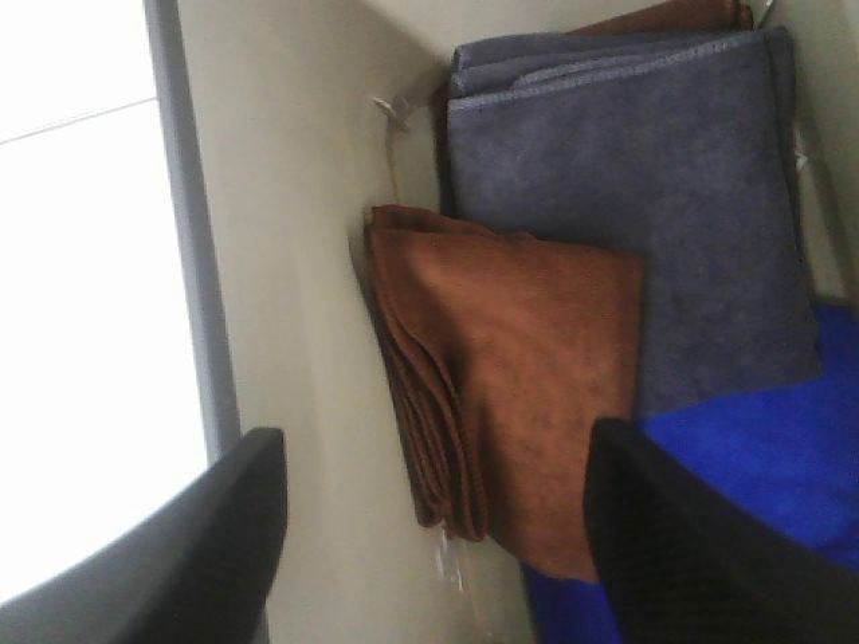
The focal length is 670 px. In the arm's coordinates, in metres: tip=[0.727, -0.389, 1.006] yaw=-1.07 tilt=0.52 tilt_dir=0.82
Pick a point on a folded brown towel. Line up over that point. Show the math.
Folded brown towel: pixel (517, 396)
Where the gripper would land: (494, 421)
Offset right in the picture ≈ 0.011 m
Offset up in the picture ≈ 0.011 m
Picture right, in the arm's axes = (cos(yaw), sin(yaw)) = (cos(-1.07), sin(-1.07)) = (0.480, -0.877)
Picture up, in the arm's axes = (-sin(yaw), cos(yaw)) = (0.877, 0.480)
Move = offset right × picture right + offset up × picture up = 0.011 × (0.480, -0.877) + 0.011 × (0.877, 0.480) = (0.015, -0.004) m
Target = tip + move = (0.727, -0.389) + (0.015, -0.004) = (0.742, -0.393) m
Length of the move = √(0.015² + (-0.004)²) = 0.016 m
Lined up to begin with (within 0.02 m)? 0.016 < 0.02, so yes
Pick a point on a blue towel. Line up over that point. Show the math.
Blue towel: pixel (750, 485)
Where the gripper would land: (494, 421)
Offset right in the picture ≈ 0.117 m
Offset up in the picture ≈ -0.030 m
Picture right, in the arm's axes = (cos(yaw), sin(yaw)) = (cos(-1.07), sin(-1.07)) = (0.480, -0.877)
Picture up, in the arm's axes = (-sin(yaw), cos(yaw)) = (0.877, 0.480)
Move = offset right × picture right + offset up × picture up = 0.117 × (0.480, -0.877) + (-0.030) × (0.877, 0.480) = (0.030, -0.117) m
Target = tip + move = (0.727, -0.389) + (0.030, -0.117) = (0.757, -0.506) m
Length of the move = √(0.030² + (-0.117)²) = 0.121 m
Lined up to begin with (within 0.02 m)? 0.121 ≥ 0.02, so no
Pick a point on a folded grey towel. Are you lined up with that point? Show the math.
Folded grey towel: pixel (631, 176)
Where the gripper would land: (494, 421)
Offset right in the picture ≈ 0.067 m
Offset up in the picture ≈ 0.117 m
Picture right, in the arm's axes = (cos(yaw), sin(yaw)) = (cos(-1.07), sin(-1.07)) = (0.480, -0.877)
Picture up, in the arm's axes = (-sin(yaw), cos(yaw)) = (0.877, 0.480)
Move = offset right × picture right + offset up × picture up = 0.067 × (0.480, -0.877) + 0.117 × (0.877, 0.480) = (0.135, -0.003) m
Target = tip + move = (0.727, -0.389) + (0.135, -0.003) = (0.862, -0.392) m
Length of the move = √(0.135² + (-0.003)²) = 0.135 m
Lined up (within 0.02 m)? 0.135 ≥ 0.02, so no
